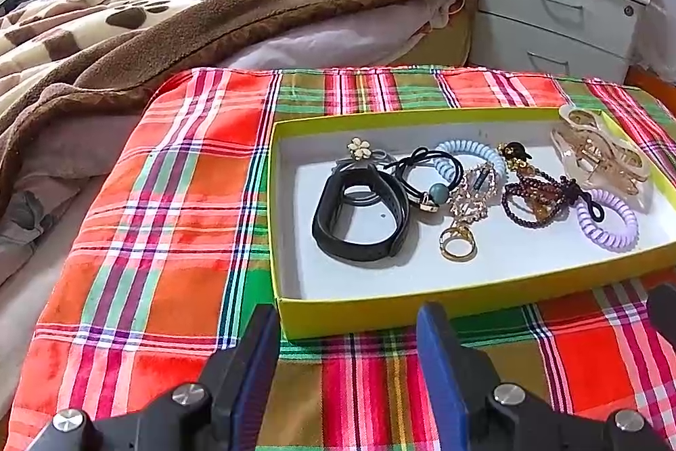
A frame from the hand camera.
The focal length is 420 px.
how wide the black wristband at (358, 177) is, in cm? about 5.3cm
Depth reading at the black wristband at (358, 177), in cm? about 26.5cm
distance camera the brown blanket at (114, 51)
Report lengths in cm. about 44.7cm
